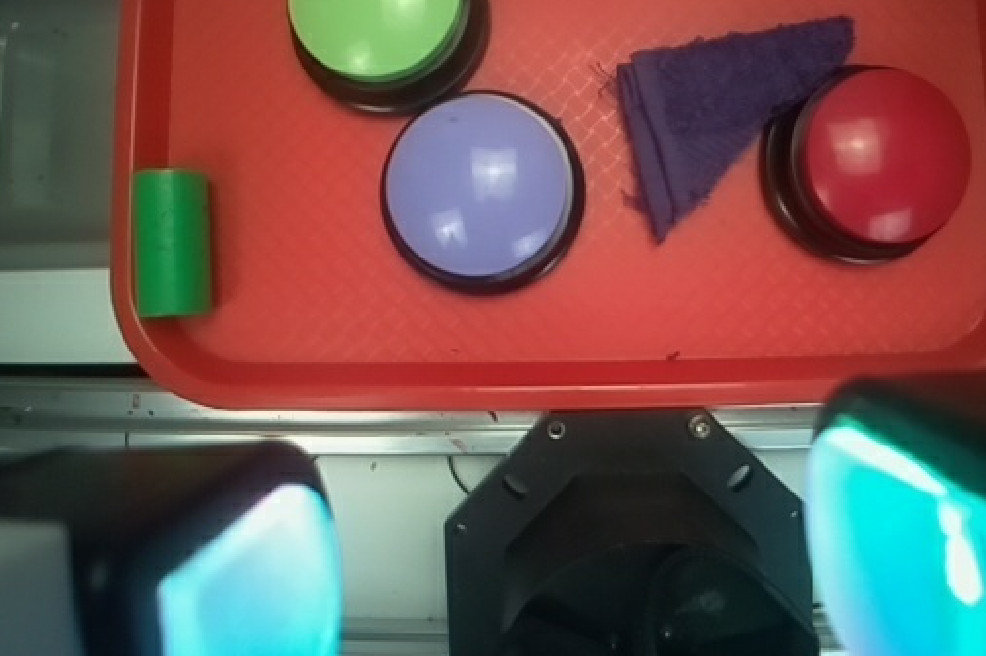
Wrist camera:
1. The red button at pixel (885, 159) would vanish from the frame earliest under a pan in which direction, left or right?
left
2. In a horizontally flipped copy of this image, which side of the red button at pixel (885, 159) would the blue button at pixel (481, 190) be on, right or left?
right
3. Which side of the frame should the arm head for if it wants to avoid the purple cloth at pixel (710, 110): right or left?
left
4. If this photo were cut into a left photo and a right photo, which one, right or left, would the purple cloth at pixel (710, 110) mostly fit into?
right
